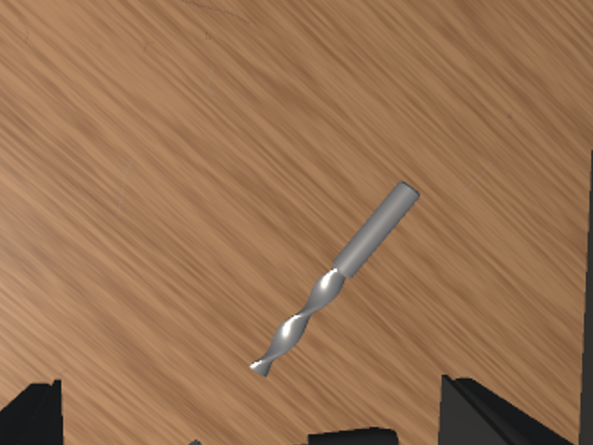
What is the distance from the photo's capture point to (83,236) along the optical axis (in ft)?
0.626

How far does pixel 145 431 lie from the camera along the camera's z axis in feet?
0.685

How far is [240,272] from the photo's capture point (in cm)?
20.3

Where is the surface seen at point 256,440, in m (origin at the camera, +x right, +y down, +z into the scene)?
(-0.017, 0.086, 0.217)

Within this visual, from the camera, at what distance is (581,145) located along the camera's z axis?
8.45 inches

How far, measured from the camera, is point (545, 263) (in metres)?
0.221

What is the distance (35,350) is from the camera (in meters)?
0.196

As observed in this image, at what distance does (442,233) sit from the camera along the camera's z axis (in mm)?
213

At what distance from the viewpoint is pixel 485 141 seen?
20.9 cm

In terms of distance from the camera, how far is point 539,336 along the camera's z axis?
0.744ft
